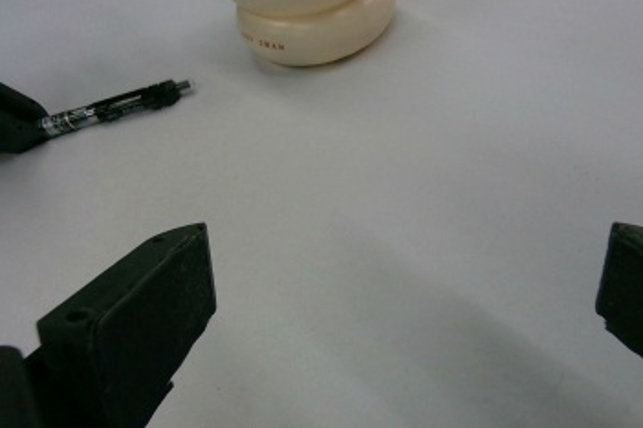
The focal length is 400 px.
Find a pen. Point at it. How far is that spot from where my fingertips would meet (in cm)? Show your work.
Where the fingertips would meet: pixel (399, 231), depth: about 11.2 cm
Pen: pixel (145, 99), depth: about 24.2 cm
Forward = object depth - fingertip depth = 24.2 - 11.2 = 13.0 cm
Right of the fingertips: about -14.4 cm
Down from the fingertips: about -7.3 cm
Distance = sqrt(forward^2 + right^2 + down^2) = sqrt(13.0^2 + (-14.4)^2 + (-7.3)^2) = 20.7 cm
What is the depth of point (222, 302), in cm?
15.9
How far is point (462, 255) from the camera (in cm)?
15.6
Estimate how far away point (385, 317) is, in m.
0.146
